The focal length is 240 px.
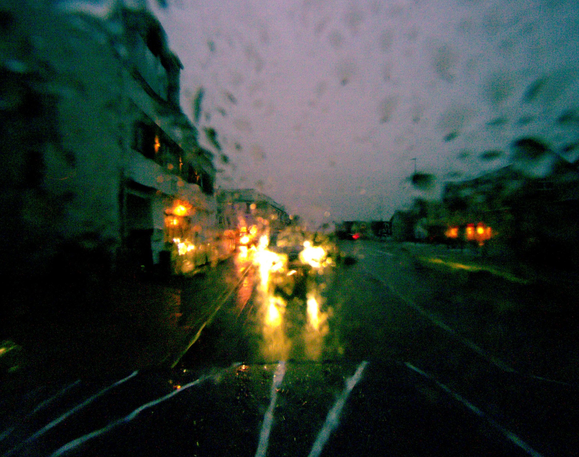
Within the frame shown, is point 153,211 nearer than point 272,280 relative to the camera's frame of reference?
No

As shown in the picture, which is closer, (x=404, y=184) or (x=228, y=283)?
(x=228, y=283)

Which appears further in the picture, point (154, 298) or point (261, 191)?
point (261, 191)

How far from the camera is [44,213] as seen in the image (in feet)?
24.7

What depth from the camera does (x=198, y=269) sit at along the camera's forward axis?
9.70 metres

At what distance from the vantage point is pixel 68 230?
24.1ft

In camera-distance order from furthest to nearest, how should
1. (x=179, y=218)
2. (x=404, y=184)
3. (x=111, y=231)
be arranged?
(x=404, y=184), (x=179, y=218), (x=111, y=231)

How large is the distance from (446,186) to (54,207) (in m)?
58.8

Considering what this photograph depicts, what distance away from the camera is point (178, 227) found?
530 inches

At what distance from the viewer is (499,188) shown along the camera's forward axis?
3474 centimetres

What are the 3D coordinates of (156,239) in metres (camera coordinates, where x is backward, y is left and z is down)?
(-10.53, 5.81, 0.49)

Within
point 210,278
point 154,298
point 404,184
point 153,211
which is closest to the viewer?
point 154,298

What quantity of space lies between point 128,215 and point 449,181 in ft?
191

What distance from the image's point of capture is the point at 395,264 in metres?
12.3

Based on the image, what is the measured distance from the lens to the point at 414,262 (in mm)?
12889

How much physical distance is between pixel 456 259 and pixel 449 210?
135 feet

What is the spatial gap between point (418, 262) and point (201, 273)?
35.8ft

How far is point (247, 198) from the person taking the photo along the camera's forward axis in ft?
193

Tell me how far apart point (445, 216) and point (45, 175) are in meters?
57.6

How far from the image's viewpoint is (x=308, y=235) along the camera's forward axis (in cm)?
3409

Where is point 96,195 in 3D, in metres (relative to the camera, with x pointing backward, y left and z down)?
(-7.49, 6.01, -1.01)

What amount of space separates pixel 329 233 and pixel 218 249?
2378cm

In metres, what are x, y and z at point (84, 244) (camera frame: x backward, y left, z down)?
(-7.47, 6.44, 0.50)
